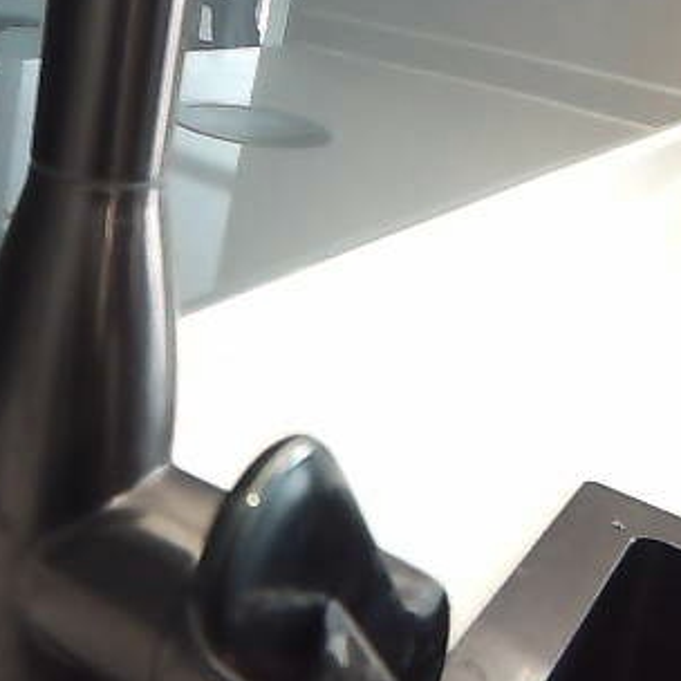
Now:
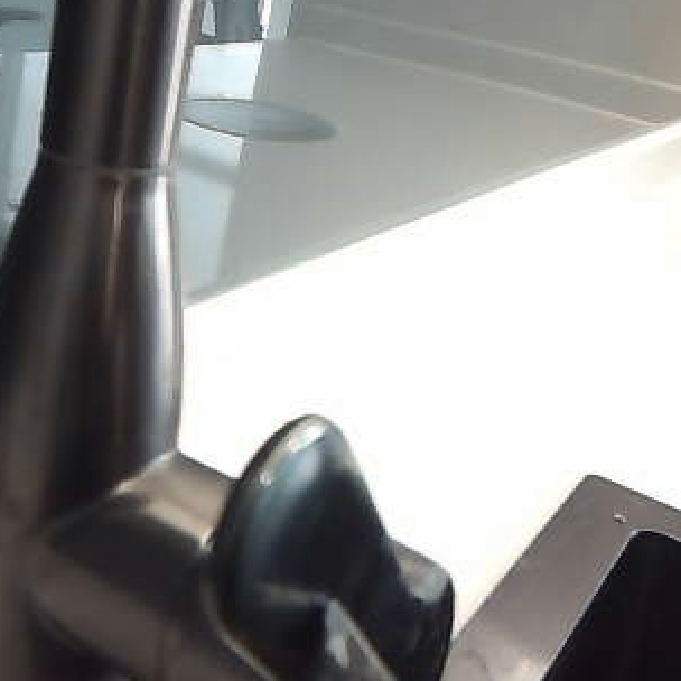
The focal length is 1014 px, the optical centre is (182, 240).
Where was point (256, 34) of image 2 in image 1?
[254, 39]
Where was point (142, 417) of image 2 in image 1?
[135, 431]
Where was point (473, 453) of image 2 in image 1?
[472, 460]
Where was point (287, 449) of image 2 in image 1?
[275, 469]
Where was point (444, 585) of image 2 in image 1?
[439, 599]
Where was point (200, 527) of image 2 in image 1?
[194, 542]
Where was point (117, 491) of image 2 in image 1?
[111, 506]
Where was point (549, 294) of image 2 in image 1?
[547, 299]
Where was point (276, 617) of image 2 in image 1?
[268, 634]
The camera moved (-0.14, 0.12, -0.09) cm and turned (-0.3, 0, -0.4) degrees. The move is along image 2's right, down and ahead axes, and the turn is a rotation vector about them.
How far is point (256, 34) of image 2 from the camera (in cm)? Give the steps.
In image 1: (254, 39)
Lens distortion: small
With the camera's turn undone = (254, 39) rotated by (0.3, 0, 0.4) degrees = (255, 34)
Shift in x = 255 - 256 = -1 px, too small to triangulate
Estimated depth ≈ 35.5 cm
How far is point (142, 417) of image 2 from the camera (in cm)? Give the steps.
In image 1: (135, 431)
Lens distortion: small
With the camera's turn undone = (135, 431) rotated by (0.3, 0, 0.4) degrees = (134, 425)
Shift in x = 134 - 142 = -8 px, too small to triangulate
Estimated depth ≈ 17.2 cm
